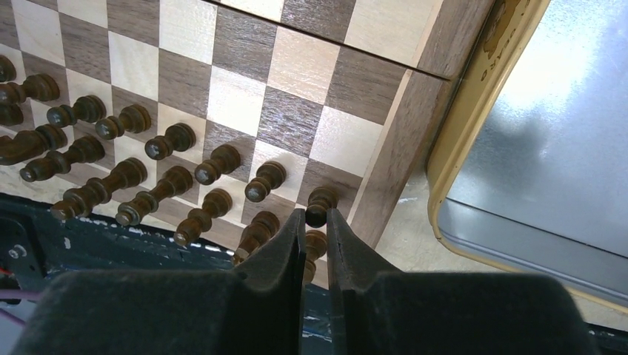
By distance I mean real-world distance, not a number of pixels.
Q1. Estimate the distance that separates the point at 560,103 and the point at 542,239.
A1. About 71 millimeters.

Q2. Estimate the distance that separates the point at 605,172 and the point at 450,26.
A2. About 111 millimeters.

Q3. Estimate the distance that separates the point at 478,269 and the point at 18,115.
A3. About 315 millimeters.

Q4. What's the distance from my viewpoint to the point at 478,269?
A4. About 205 millimeters.

